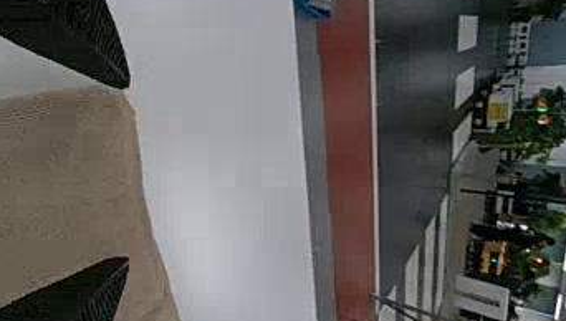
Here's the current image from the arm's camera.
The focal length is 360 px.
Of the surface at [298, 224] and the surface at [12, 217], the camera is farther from the surface at [298, 224].
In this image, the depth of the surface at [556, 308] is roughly 9115 millimetres.
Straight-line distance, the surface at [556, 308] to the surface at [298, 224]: 11541 millimetres.
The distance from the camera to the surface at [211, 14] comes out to 392 millimetres.
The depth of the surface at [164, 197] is 363 millimetres.
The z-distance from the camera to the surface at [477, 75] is 7826 millimetres.
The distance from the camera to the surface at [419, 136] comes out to 4413 millimetres.
